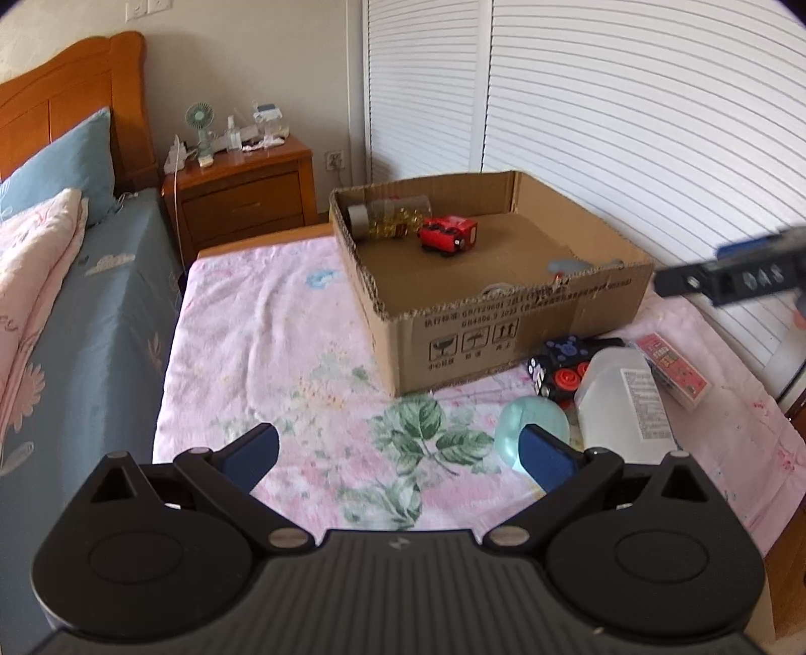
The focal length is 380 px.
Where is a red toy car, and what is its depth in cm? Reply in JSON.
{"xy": [449, 235], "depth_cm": 37.7}
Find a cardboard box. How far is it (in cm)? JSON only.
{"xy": [438, 333], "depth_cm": 23.9}
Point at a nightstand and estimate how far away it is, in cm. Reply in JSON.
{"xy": [250, 194], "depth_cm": 102.7}
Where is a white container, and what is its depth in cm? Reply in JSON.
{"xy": [619, 405], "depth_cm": 19.4}
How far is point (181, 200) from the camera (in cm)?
92.2
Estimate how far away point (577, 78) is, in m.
0.495
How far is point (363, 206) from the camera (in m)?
0.394
